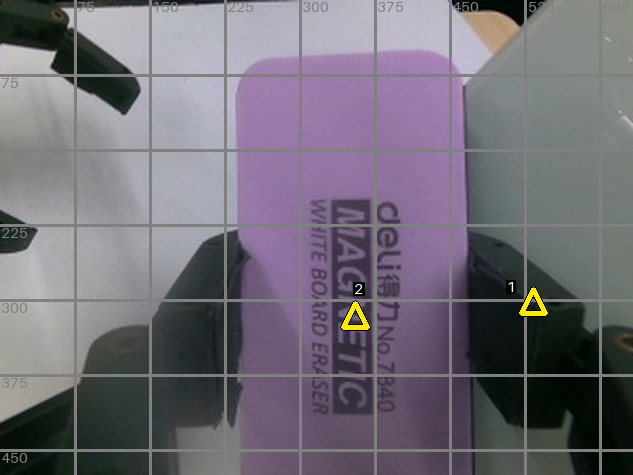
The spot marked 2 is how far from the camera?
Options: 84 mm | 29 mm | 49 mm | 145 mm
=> 84 mm
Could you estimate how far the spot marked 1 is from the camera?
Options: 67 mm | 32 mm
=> 67 mm
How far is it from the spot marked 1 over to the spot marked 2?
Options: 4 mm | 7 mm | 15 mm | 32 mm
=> 32 mm
